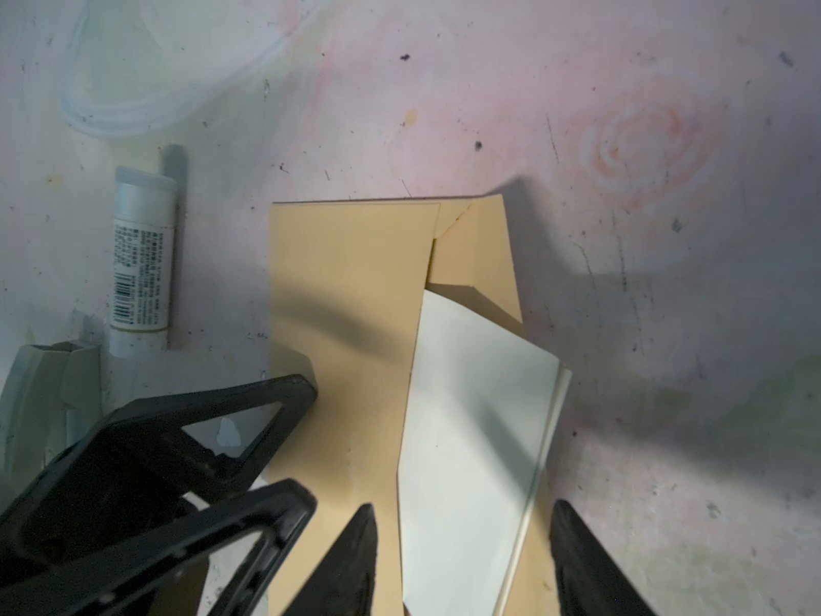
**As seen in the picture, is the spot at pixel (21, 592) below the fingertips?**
Yes.

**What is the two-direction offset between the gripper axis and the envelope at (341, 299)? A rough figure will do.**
Go 53 mm left and 24 mm up.

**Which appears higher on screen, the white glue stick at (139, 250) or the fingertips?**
In the picture, the white glue stick at (139, 250) appears higher than the fingertips.

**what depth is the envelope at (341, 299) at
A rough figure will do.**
162 mm or so.

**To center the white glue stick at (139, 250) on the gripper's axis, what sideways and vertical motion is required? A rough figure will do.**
You'd move 169 mm left and 37 mm up.

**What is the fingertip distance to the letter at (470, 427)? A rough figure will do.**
The letter at (470, 427) is 36 mm away.

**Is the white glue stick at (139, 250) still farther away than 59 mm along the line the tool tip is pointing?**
Yes

